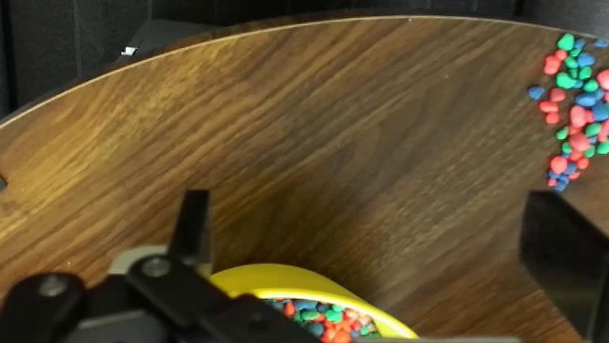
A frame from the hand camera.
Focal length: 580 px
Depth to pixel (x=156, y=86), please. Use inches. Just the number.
10.2
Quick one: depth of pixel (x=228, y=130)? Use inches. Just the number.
10.8
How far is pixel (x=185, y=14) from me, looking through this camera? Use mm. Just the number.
1054
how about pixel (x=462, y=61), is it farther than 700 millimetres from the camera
no
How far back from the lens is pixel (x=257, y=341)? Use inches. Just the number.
3.4
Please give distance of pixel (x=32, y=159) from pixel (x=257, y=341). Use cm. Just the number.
22.0
